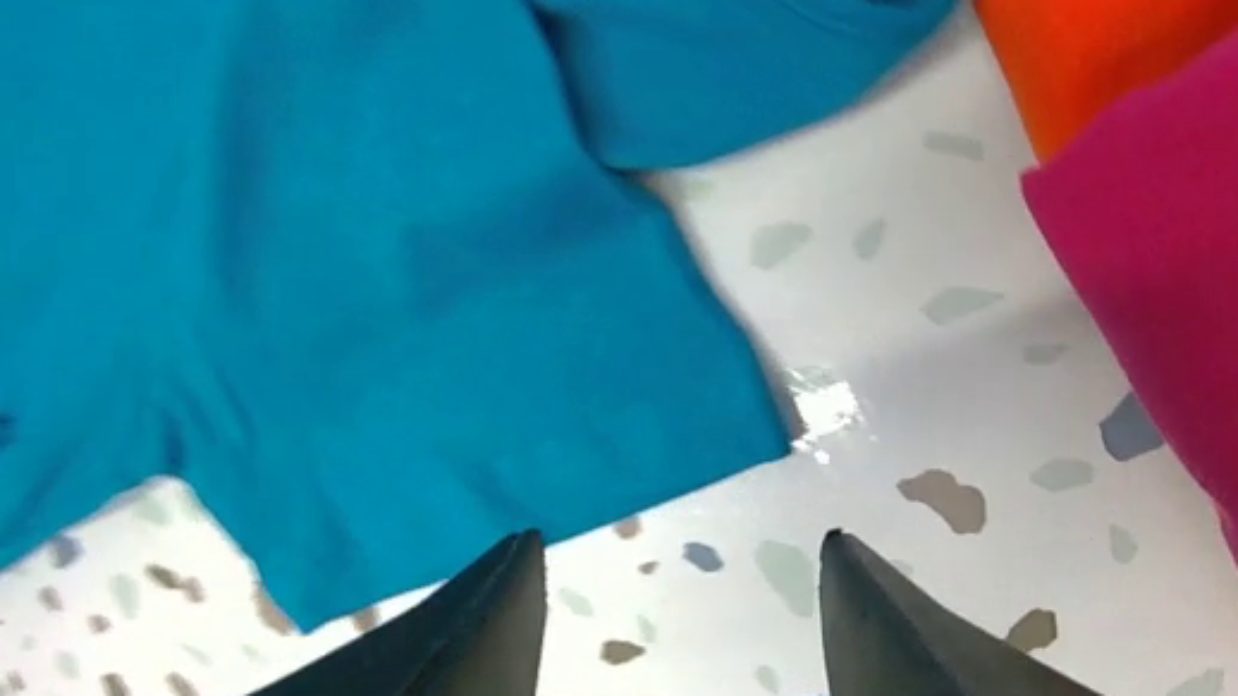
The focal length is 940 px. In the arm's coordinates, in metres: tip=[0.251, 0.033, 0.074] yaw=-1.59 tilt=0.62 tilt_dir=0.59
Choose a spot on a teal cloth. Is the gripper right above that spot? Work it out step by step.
Teal cloth: at (278, 233)
Where the gripper would land: (796, 418)
Gap right in the picture ≈ -0.137 m
Gap up in the picture ≈ 0.032 m
Picture right, in the arm's axes = (cos(yaw), sin(yaw)) = (cos(-1.59), sin(-1.59)) = (-0.019, -1.000)
Picture up, in the arm's axes = (-sin(yaw), cos(yaw)) = (1.000, -0.019)
Move = gap right * picture right + gap up * picture up = -0.137 * (-0.019, -1.000) + 0.032 * (1.000, -0.019) = (0.035, 0.136) m
New position = tip + move = (0.251, 0.033) + (0.035, 0.136) = (0.286, 0.169) m
Distance to move = sqrt(0.035^2 + 0.136^2) = 0.140 m
Lined up (within 0.02 m)? 0.140 >= 0.02, so no
